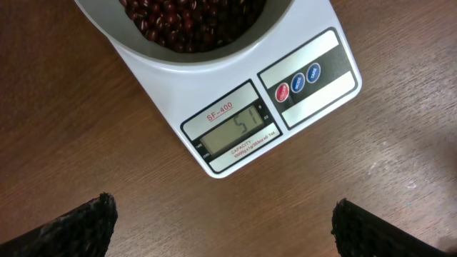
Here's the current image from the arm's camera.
<question>how far to the white scale at x=313, y=107 from the fingertips
Answer in a sentence.</question>
<answer>The gap is 0.132 metres.</answer>
<question>Is the white bowl at x=143, y=49 leftward or rightward of the gripper? Answer in a sentence.</question>
<answer>It's left for the white bowl at x=143, y=49.</answer>
<question>What's the along-axis gap between the gripper tips and the white bowl at x=143, y=49? Answer in a sentence.</question>
<answer>I'd say 0.062 metres.</answer>
